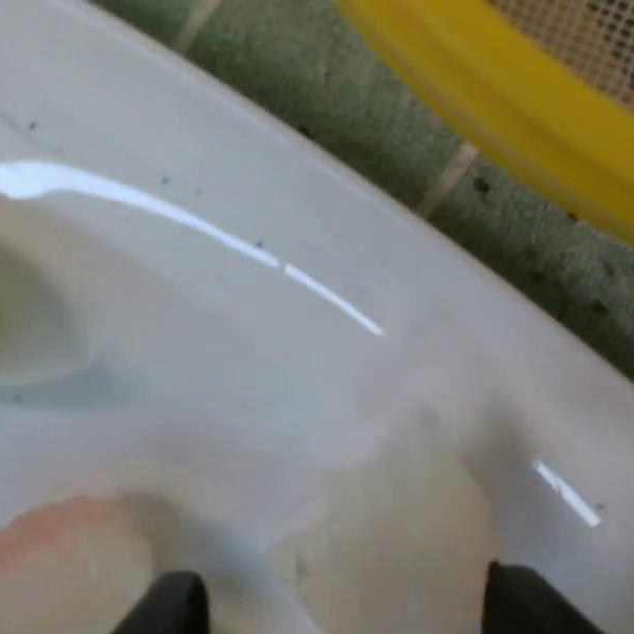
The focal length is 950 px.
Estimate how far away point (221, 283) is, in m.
0.16
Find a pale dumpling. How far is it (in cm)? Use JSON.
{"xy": [394, 566], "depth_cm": 16.2}
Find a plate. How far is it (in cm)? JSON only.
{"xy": [248, 346], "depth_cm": 16.0}
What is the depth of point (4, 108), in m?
0.16
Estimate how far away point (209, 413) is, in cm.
16.4
